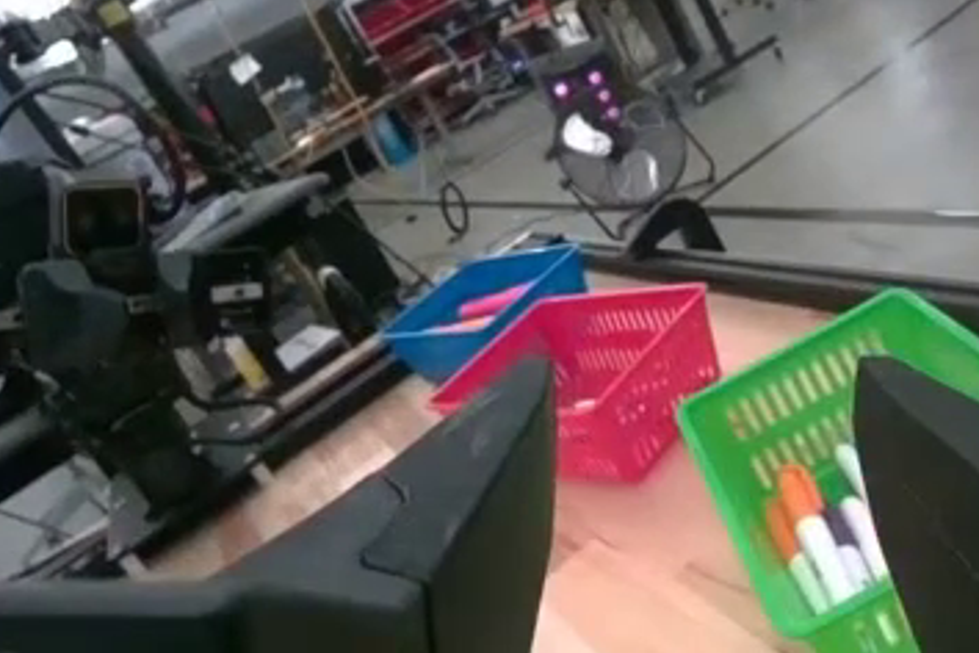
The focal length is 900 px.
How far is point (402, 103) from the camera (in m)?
4.708
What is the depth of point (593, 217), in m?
3.865
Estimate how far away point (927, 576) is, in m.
0.086
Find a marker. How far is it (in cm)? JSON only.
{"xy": [778, 527], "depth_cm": 35.7}
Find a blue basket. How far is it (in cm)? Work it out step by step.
Location: (435, 352)
Edge pixels: (401, 356), (574, 246)
Size in the image = sqrt((574 - 401)**2 + (356 - 246)**2) = 205 px
Actual size ~ 15.8 cm
Distance from the camera = focal length * actual size / size in the image = 900 * 15.8 / 205 = 69.4 cm
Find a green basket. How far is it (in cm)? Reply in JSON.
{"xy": [767, 419], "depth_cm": 38.9}
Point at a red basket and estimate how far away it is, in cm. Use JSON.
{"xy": [637, 388], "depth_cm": 45.3}
